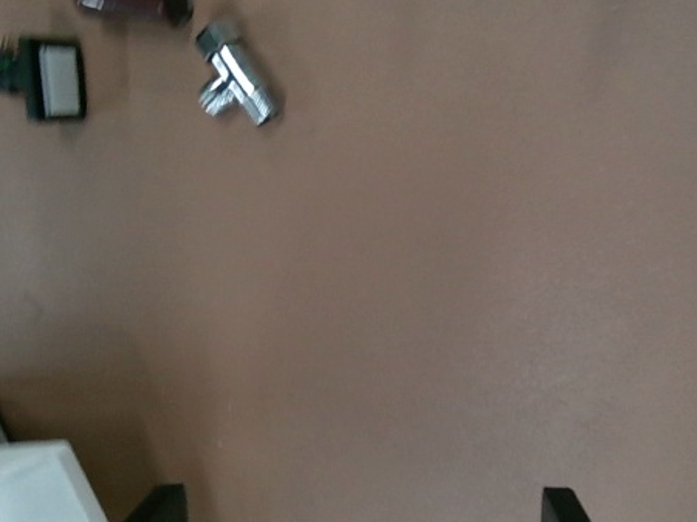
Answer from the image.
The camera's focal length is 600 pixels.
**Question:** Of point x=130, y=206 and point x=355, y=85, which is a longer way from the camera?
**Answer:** point x=130, y=206

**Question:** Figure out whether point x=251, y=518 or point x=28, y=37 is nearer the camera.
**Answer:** point x=28, y=37

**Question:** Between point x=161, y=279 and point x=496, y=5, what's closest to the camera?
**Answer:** point x=496, y=5

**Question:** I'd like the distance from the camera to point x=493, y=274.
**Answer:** approx. 34.5 centimetres

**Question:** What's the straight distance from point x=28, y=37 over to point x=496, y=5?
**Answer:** approx. 27.4 centimetres

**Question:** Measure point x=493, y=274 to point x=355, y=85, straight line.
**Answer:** approx. 13.3 centimetres

